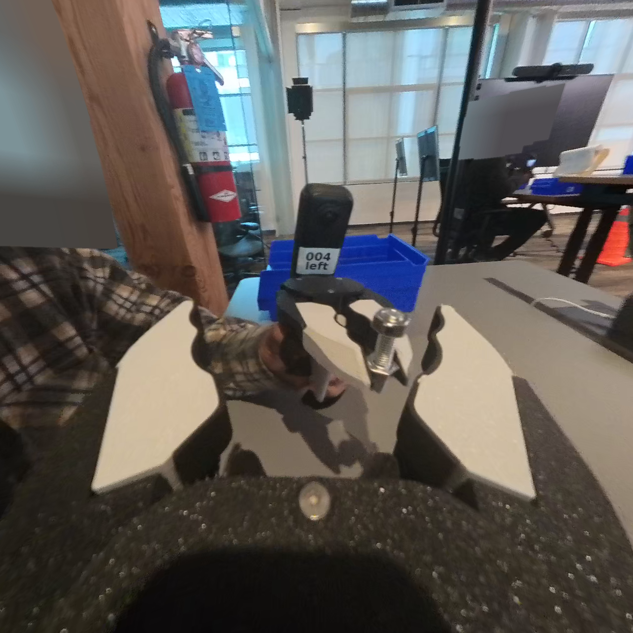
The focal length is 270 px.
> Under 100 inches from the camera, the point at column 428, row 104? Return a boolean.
false
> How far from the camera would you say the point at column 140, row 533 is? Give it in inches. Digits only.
1.8
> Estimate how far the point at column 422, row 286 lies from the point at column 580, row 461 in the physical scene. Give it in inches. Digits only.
22.6
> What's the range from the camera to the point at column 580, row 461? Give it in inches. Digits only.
2.4
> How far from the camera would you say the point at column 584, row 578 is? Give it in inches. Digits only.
1.7
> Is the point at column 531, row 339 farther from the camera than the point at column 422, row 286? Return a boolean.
false
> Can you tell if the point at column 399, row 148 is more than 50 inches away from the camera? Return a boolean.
true
